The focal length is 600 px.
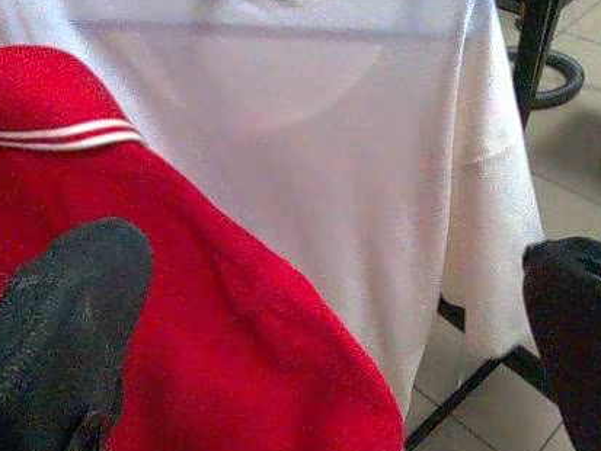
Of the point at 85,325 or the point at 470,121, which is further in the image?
the point at 470,121

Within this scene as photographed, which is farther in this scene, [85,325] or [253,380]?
[253,380]

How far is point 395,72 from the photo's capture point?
31.9cm

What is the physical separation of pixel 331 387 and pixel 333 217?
13.0 centimetres

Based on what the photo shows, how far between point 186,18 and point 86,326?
0.26 m

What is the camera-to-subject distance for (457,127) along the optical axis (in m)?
0.34

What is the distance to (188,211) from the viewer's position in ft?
0.71

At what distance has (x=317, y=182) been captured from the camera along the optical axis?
0.37 metres

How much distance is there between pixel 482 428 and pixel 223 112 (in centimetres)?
71.2

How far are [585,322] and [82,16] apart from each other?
299mm

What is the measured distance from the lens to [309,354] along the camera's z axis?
262 mm

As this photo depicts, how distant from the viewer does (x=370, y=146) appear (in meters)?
0.35

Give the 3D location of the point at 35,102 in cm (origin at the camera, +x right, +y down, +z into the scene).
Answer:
(-8.5, -3.9, 18.6)

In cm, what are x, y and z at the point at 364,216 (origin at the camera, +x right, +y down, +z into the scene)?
(4.0, -0.6, 37.5)

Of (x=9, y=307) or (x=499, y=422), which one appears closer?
(x=9, y=307)

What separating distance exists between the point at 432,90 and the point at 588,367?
0.26 meters

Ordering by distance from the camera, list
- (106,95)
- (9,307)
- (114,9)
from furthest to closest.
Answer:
(114,9)
(106,95)
(9,307)

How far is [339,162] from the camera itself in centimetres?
35.7

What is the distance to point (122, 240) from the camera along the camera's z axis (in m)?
0.09

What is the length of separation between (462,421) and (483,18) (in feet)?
2.36

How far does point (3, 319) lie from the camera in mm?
68

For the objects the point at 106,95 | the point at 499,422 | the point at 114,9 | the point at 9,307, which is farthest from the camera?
the point at 499,422

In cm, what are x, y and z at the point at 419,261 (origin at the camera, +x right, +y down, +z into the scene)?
(7.6, 2.3, 38.7)
